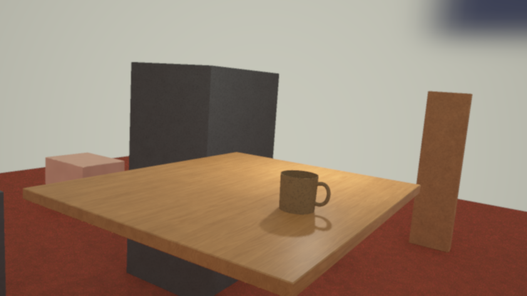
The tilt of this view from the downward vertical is 81°.
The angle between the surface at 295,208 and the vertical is 2°.
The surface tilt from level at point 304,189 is 88°.
